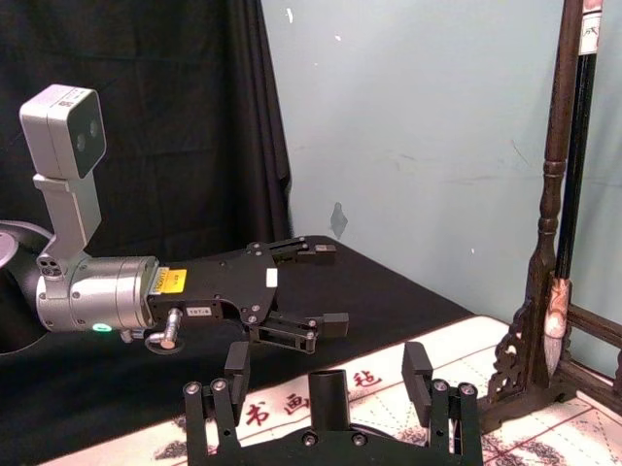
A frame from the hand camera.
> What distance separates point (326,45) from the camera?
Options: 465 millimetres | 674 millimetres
674 millimetres
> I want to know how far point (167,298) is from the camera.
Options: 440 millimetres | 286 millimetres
286 millimetres
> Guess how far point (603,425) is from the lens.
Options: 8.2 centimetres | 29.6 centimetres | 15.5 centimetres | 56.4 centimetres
29.6 centimetres
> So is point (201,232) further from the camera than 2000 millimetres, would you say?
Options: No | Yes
No
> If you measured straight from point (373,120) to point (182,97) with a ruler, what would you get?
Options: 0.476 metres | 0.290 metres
0.476 metres
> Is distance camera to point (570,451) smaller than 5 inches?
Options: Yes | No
No
